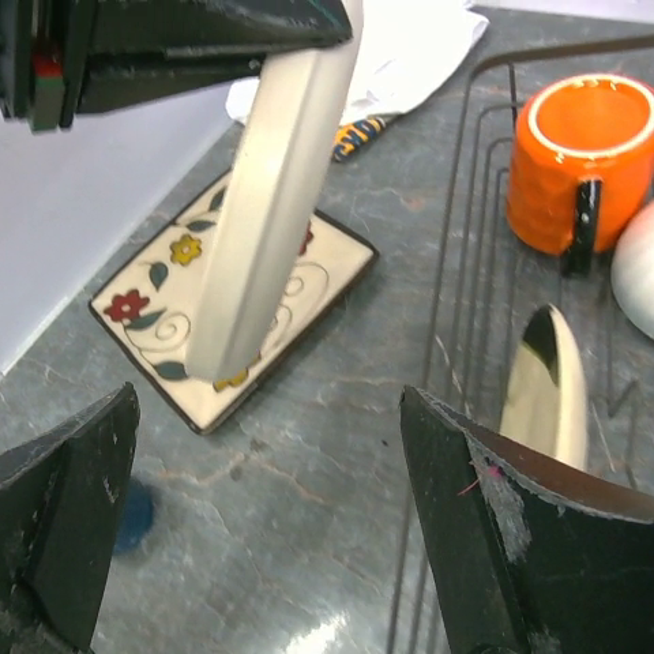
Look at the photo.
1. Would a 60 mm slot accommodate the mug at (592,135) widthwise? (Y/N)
N.
